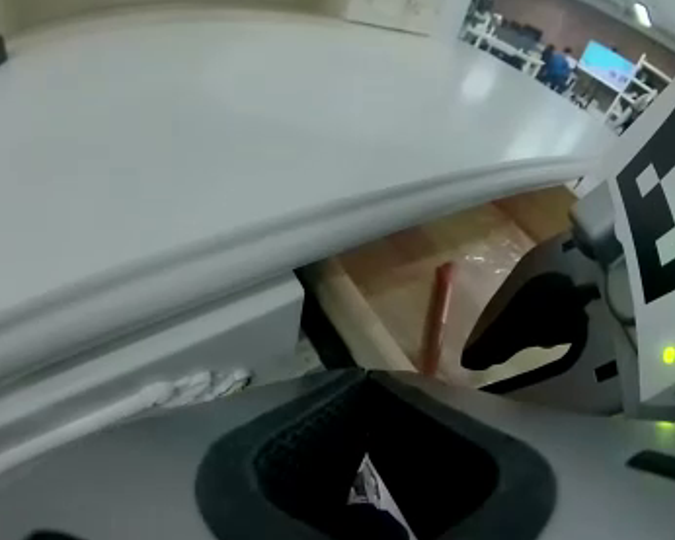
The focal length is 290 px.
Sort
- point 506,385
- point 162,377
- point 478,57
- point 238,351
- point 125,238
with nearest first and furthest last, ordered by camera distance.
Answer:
point 125,238 < point 162,377 < point 238,351 < point 506,385 < point 478,57

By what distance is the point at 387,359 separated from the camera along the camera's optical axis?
0.134m

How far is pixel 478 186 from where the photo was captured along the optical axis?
127mm

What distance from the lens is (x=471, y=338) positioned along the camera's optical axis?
0.187 metres

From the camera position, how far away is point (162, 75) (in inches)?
4.94

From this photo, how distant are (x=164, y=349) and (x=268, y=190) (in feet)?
0.206

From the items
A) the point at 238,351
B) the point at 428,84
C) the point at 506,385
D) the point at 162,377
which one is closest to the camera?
the point at 162,377

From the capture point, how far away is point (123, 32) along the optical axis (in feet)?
0.540

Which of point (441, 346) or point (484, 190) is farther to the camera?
point (441, 346)

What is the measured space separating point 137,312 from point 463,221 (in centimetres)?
32.3

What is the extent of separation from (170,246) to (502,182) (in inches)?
5.89

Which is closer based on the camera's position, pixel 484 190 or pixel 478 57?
pixel 484 190

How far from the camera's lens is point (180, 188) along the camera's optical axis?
0.274 ft

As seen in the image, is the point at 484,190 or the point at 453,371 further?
the point at 453,371

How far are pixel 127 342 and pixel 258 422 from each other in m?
0.052

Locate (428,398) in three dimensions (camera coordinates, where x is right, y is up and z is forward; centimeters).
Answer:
(2.7, -4.0, 8.6)

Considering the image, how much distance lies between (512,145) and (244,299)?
172 millimetres

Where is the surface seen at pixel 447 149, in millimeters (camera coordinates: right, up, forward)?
(54, 58, 130)

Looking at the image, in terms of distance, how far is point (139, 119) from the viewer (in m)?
0.099

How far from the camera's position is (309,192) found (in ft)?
0.304

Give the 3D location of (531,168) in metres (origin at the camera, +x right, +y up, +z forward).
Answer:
(0.117, 0.059, 0.149)

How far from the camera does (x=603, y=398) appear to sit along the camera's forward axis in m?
0.090

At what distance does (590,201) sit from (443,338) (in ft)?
0.515
